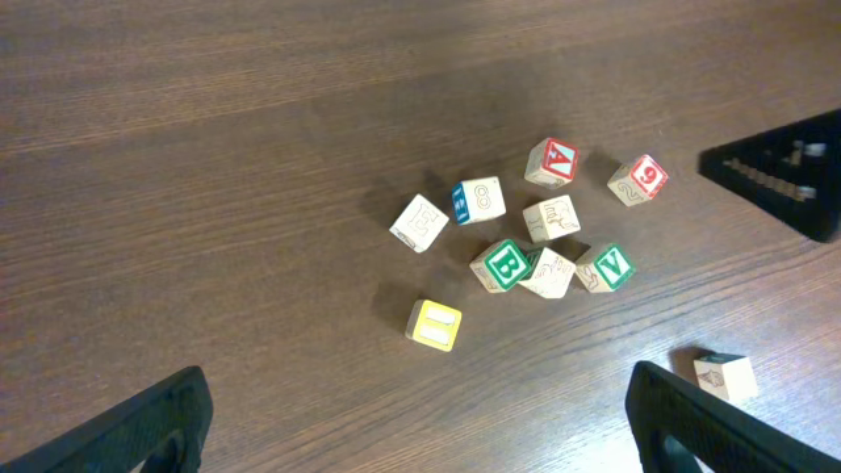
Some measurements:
If something is placed just left of the green-marked cube at x=501, y=267 in the picture, is it on the side of the green-marked cube at x=501, y=267 that faces the red-and-white cube at x=637, y=179?
=> No.
In a horizontally flipped copy of this image, which side of the red-and-white cube at x=637, y=179 would the pale block at x=422, y=221 be on, left or right?
=> Right.
If you pan a magnifier downward starting at the photo's top edge, which of the pale block at x=422, y=221 or the yellow-faced cube at x=436, y=319 does it pass over first?
=> The pale block.
